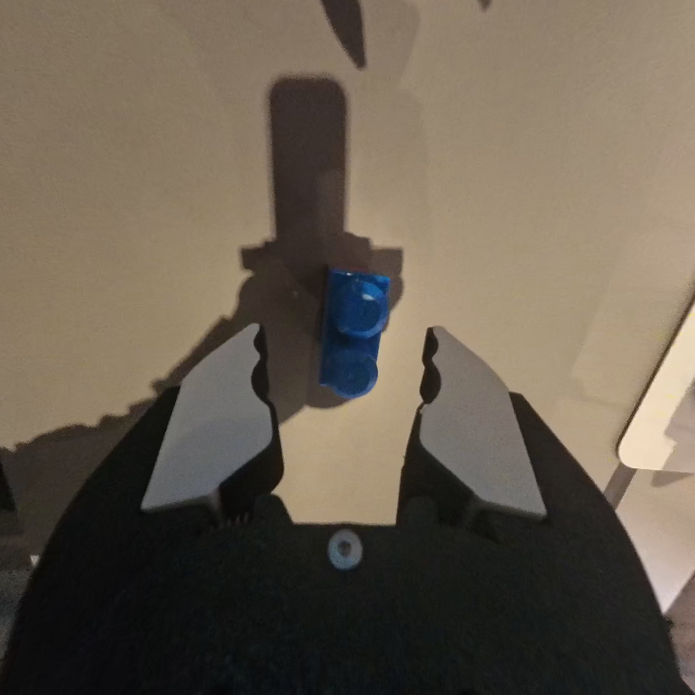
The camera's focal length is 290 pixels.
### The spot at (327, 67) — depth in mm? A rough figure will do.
177

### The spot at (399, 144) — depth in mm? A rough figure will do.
193

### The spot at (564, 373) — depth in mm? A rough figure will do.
261

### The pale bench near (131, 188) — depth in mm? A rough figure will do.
190

